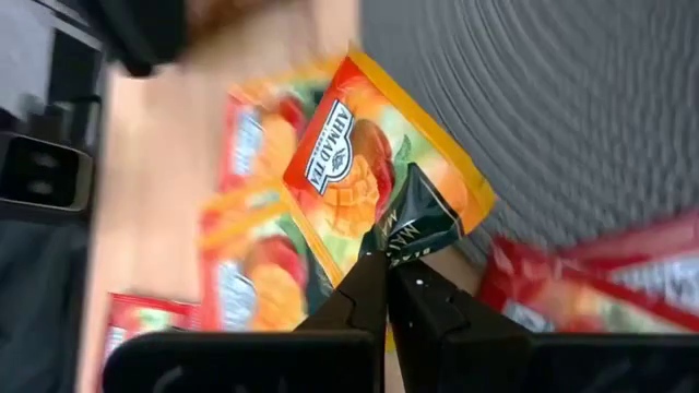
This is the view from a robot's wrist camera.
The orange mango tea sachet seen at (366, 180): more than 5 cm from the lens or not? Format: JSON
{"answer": true}

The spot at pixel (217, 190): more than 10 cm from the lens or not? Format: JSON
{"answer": true}

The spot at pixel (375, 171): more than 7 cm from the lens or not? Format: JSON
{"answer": true}

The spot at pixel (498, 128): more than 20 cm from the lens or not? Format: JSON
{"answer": false}

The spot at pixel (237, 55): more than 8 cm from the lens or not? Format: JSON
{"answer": true}

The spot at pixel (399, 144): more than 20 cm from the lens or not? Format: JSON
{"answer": false}

